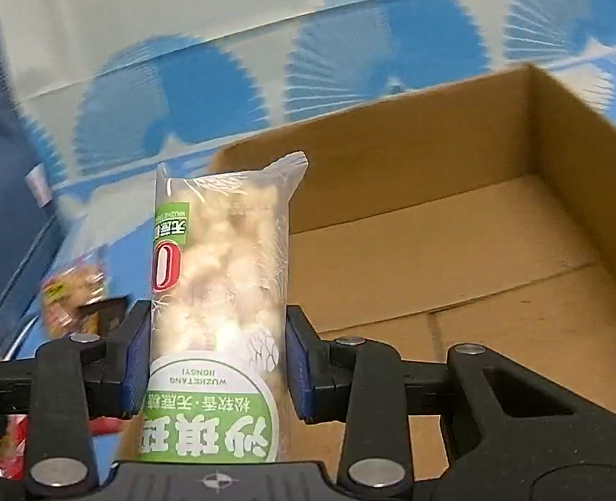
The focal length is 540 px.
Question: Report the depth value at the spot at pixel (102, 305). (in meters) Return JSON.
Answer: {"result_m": 0.463}

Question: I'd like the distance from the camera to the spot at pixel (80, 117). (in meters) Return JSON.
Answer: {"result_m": 0.670}

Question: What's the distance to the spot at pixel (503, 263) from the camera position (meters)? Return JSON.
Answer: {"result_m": 0.380}

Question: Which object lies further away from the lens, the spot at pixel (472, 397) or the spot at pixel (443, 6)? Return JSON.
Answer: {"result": "spot at pixel (443, 6)"}

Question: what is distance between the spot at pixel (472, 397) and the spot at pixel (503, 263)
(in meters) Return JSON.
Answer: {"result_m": 0.321}

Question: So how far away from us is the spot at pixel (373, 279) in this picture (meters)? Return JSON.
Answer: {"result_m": 0.410}

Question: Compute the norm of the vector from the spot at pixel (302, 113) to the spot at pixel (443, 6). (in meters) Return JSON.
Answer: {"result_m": 0.231}

